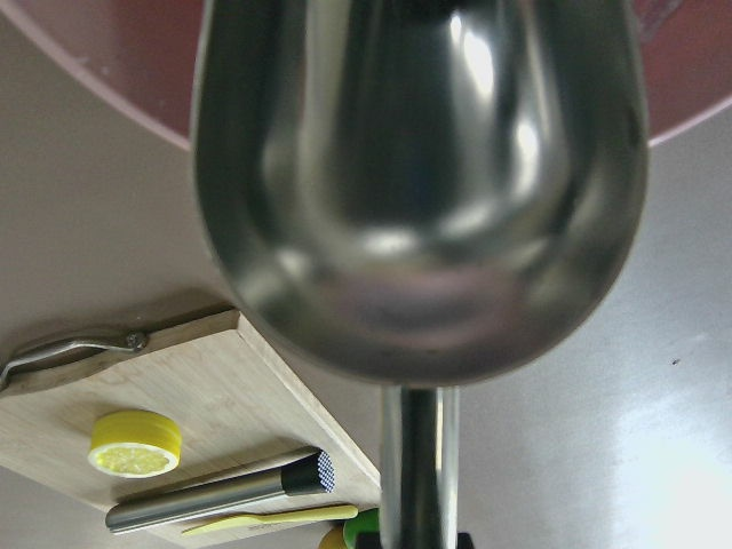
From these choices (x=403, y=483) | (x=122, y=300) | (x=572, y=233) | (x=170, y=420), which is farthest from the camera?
(x=170, y=420)

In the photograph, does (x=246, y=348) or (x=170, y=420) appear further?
(x=170, y=420)

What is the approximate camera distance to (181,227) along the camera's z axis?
269 mm

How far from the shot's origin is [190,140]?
12.1 cm

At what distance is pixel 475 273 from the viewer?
126 mm

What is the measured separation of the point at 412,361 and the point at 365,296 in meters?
0.019

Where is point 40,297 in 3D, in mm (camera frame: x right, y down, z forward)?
(-184, 14, 297)

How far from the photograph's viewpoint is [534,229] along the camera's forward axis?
0.127 meters

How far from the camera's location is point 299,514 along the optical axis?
0.524m

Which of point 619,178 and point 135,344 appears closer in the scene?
point 619,178

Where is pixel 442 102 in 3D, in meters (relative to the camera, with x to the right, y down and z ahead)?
(0.017, -0.039, 0.121)

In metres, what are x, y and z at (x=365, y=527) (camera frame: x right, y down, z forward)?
(-0.002, 0.266, 0.552)

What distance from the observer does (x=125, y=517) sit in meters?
0.450

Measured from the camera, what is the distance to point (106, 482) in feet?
1.433

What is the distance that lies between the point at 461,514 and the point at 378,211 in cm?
60.6

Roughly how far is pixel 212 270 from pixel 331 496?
309 mm

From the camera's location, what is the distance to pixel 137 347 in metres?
0.316

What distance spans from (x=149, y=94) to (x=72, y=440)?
34.2 centimetres

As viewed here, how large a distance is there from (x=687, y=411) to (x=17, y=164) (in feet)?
1.794

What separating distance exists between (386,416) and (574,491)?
1.967 feet

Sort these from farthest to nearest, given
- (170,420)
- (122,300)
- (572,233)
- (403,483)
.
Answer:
(170,420), (122,300), (572,233), (403,483)

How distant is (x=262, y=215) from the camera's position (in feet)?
0.397

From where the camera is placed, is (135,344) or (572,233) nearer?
(572,233)
